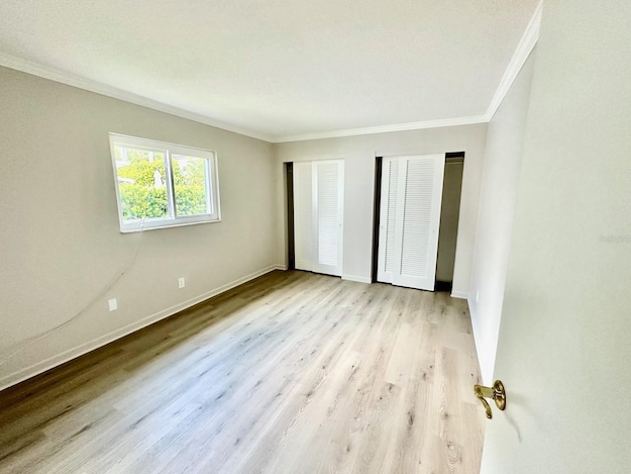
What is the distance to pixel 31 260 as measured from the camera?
205 centimetres

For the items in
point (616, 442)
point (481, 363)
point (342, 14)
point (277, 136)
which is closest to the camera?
point (616, 442)

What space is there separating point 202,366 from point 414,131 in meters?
3.71

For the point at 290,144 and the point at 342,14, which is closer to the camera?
the point at 342,14

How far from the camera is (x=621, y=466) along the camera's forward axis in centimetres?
31

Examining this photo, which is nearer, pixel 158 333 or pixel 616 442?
pixel 616 442

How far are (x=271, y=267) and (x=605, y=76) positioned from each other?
481cm

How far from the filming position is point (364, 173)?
405cm

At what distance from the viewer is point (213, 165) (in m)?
3.57

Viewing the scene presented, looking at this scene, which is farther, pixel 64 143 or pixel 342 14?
pixel 64 143

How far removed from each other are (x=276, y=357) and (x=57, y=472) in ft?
4.65

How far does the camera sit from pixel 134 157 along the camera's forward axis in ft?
8.92

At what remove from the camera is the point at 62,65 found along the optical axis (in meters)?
1.97

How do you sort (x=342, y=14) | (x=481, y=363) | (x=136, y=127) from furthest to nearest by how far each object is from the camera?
(x=136, y=127) → (x=481, y=363) → (x=342, y=14)

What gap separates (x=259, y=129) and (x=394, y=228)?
251 cm

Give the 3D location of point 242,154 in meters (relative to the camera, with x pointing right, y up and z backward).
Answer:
(-1.10, 1.25, -4.03)

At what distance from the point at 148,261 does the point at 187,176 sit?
3.67 ft

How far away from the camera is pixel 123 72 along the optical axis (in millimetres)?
2093

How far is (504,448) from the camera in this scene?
697 millimetres

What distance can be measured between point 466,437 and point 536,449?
143cm

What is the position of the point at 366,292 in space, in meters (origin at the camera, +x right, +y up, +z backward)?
(0.76, -0.82, -3.92)

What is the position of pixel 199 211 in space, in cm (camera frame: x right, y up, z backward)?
(-152, 33, -349)

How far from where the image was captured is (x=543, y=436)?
0.50 meters
